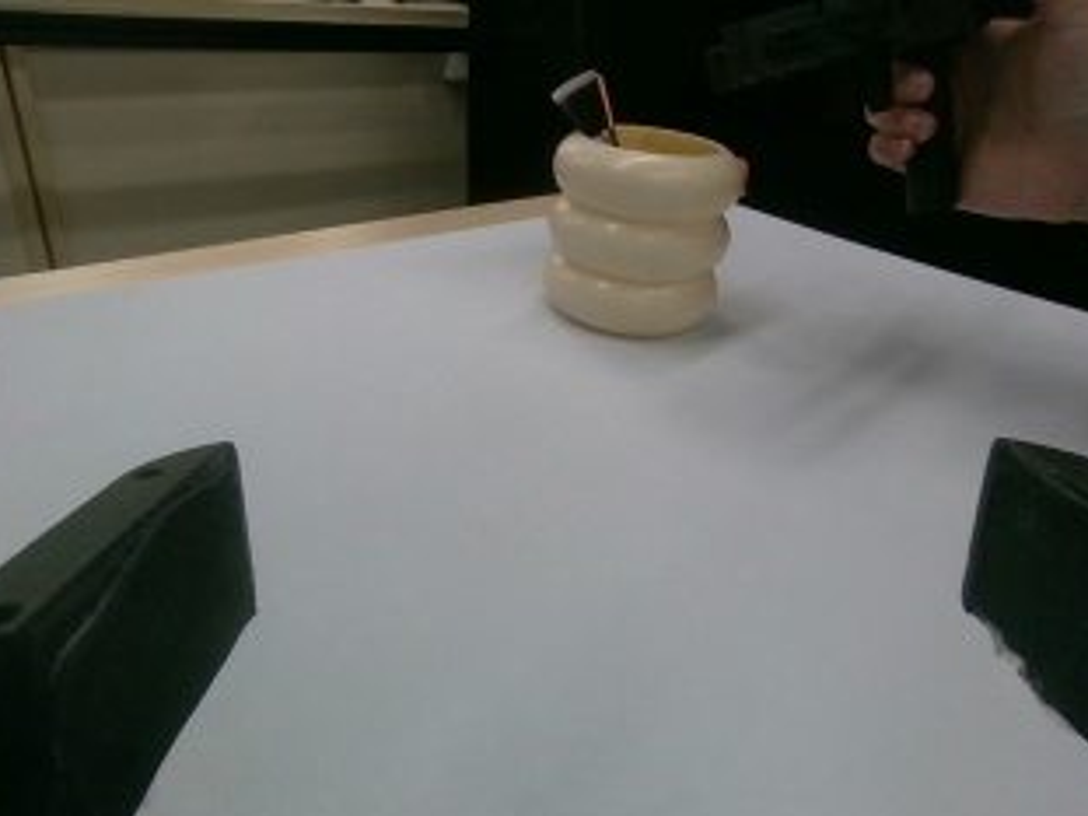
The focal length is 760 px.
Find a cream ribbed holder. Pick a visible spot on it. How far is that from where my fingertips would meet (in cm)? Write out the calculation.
Where the fingertips would meet: at (593, 471), depth ~ 11.4 cm
Cream ribbed holder: at (638, 225), depth ~ 39.3 cm
Ahead = object depth - fingertip depth = 39.3 - 11.4 = 27.9 cm
Right of the fingertips ~ 4.7 cm
Down from the fingertips ~ -10.9 cm
Total distance = sqrt(ahead**2 + right**2 + down**2) = sqrt(27.9**2 + 4.7**2 + (-10.9)**2) = 30.3 cm
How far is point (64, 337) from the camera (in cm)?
36.3
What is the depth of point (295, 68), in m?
1.568
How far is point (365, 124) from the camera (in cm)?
173.0
